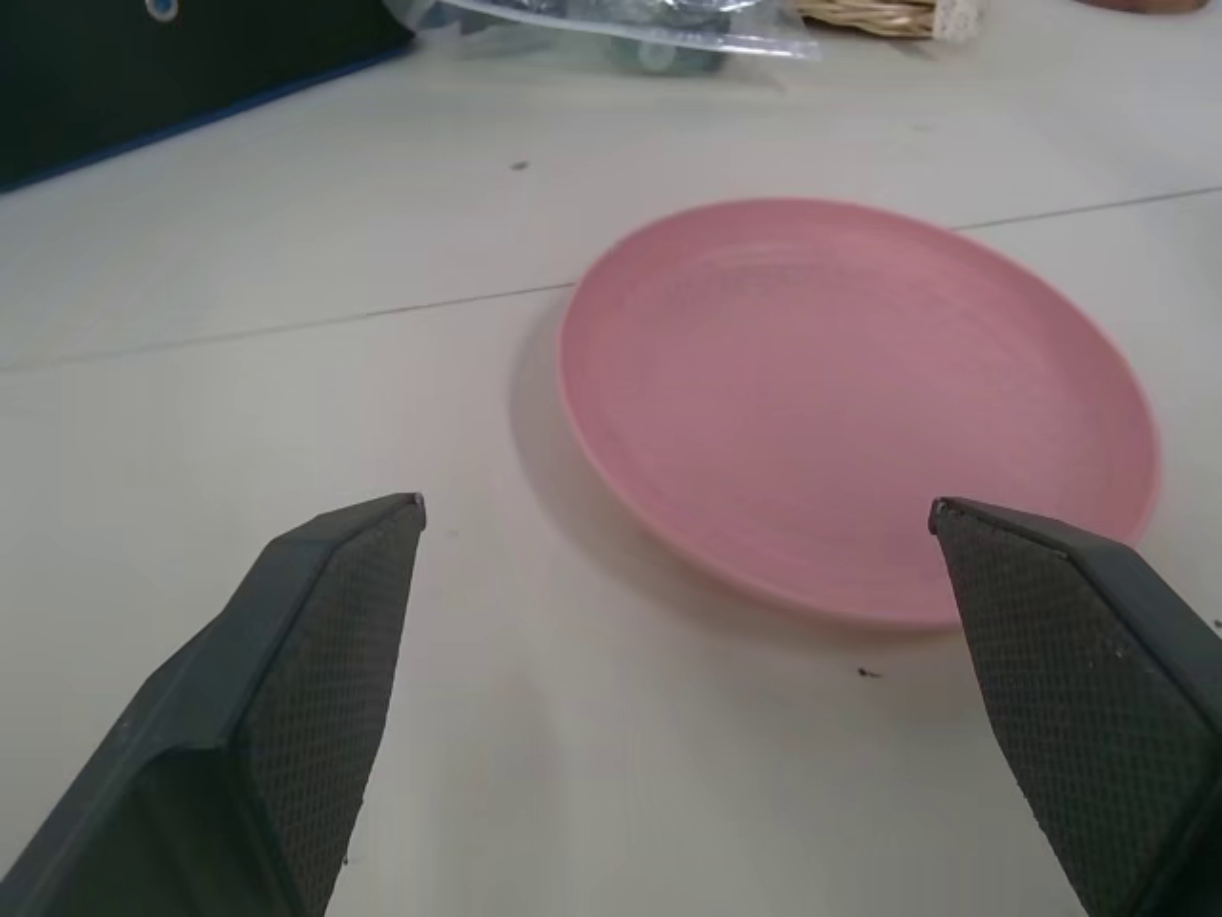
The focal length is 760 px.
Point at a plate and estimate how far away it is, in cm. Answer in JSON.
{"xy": [860, 400], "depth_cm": 27.7}
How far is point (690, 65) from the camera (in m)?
0.466
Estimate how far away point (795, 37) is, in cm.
46.9
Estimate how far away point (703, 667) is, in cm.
20.9
